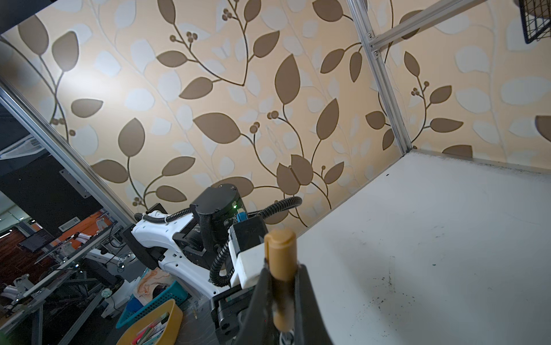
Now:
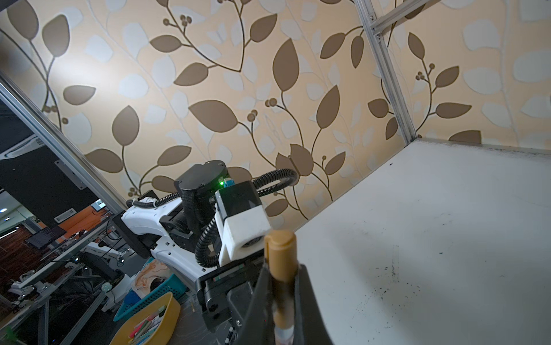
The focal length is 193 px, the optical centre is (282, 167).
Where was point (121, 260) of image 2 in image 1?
[122, 265]
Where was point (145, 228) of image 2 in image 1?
[155, 242]
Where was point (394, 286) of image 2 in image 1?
[390, 296]
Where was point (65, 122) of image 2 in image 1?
[73, 134]
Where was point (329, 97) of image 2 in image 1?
[329, 109]
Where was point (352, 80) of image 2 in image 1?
[351, 94]
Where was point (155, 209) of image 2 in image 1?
[167, 225]
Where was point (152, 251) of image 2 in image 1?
[160, 263]
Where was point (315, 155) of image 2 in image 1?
[314, 165]
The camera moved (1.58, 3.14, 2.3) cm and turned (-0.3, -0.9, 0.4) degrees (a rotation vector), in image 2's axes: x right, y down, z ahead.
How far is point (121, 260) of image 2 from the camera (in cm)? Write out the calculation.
In image 1: (122, 265)
Lens distortion: small, but non-square pixels can throw off triangulation
Estimated depth ≈ 99.7 cm
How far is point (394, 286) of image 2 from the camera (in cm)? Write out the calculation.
In image 1: (390, 296)
Lens distortion: small, but non-square pixels can throw off triangulation
Estimated depth ≈ 39.4 cm
